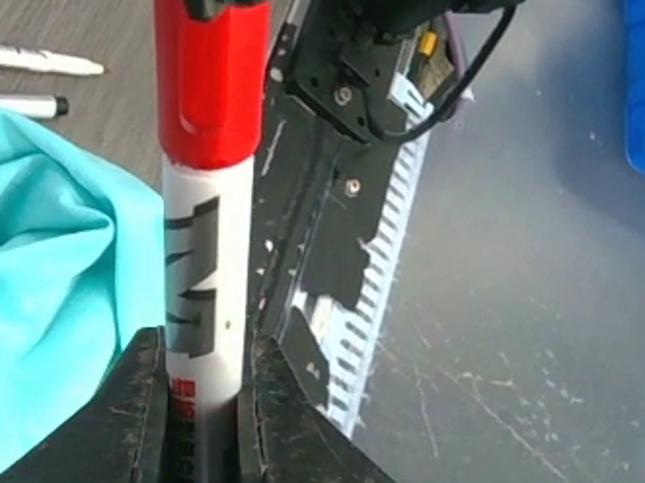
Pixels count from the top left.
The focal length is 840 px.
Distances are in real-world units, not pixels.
For the log: distance between point (180, 78) and point (478, 104)? About 552 mm.
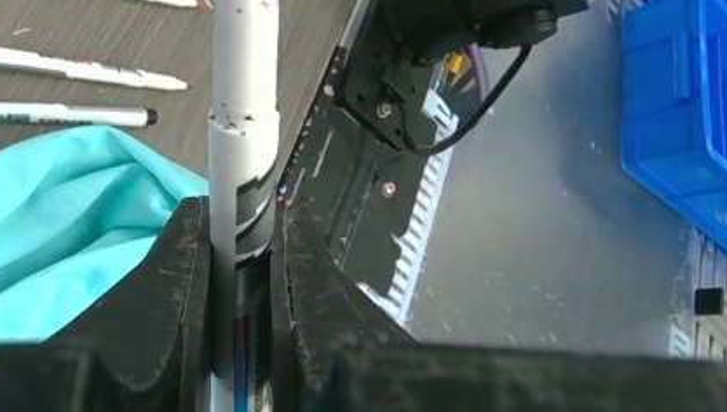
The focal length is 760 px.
For the log: distance between point (635, 16) and point (246, 285)? About 812 mm.
